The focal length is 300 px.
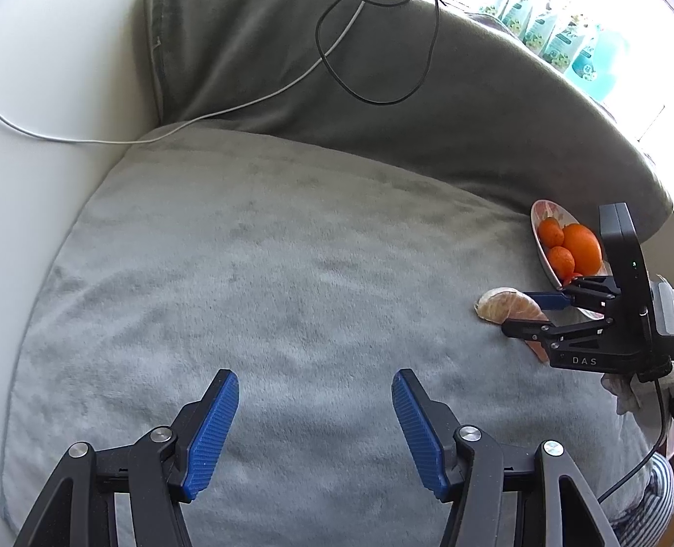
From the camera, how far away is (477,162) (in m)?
0.340

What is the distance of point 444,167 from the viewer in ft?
1.171

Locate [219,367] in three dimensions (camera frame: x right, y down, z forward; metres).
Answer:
(-0.079, 0.062, 0.186)

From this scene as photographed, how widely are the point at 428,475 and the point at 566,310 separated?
342 mm

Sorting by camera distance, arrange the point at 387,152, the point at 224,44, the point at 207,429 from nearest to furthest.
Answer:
the point at 207,429 < the point at 224,44 < the point at 387,152

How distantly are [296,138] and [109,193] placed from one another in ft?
0.726

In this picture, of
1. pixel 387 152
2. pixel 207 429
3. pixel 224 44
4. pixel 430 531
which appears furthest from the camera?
pixel 387 152

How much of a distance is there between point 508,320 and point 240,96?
372 mm

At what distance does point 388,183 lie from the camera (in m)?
0.311

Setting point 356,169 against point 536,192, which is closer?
point 356,169

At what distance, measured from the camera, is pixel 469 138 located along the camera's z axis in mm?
316

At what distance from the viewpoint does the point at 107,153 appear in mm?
236

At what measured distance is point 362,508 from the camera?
0.155 meters

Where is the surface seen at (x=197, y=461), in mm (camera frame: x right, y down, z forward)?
(-36, 49, 63)

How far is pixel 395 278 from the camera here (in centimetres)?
25.5

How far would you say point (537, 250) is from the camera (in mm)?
303

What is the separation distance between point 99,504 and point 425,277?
26.7 centimetres

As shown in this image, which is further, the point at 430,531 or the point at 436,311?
the point at 436,311

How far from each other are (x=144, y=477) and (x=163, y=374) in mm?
143

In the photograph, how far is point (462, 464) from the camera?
2.49 inches

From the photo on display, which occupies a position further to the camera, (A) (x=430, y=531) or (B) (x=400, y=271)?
(B) (x=400, y=271)

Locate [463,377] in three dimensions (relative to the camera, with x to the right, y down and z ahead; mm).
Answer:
(105, 83, 223)

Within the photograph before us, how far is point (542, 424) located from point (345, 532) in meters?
0.204
